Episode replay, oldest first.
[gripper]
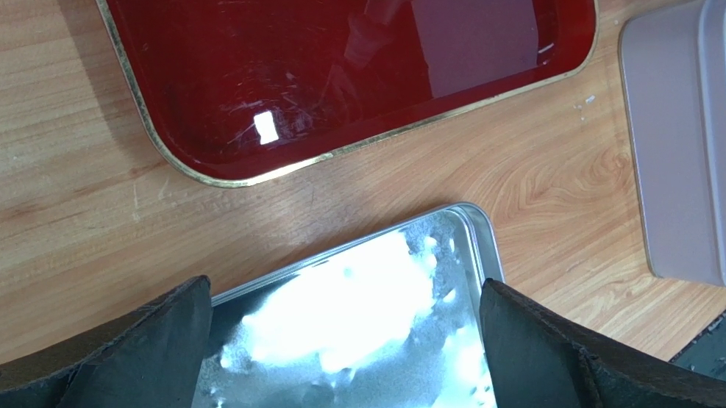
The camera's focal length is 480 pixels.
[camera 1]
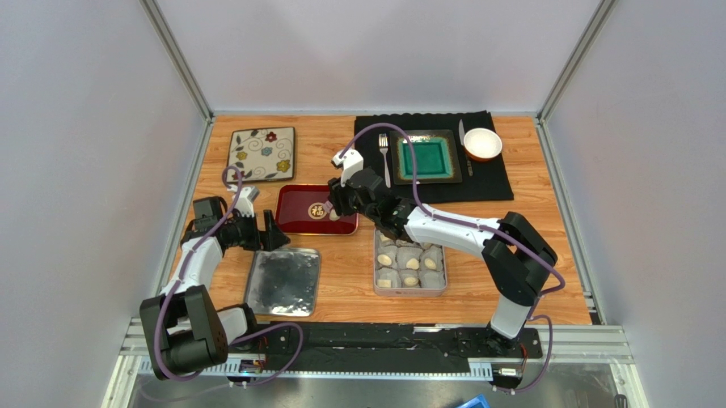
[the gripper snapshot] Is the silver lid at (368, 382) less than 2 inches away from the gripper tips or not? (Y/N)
N

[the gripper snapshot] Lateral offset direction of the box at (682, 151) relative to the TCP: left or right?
right

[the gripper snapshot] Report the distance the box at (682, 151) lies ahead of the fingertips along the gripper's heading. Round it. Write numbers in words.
six inches

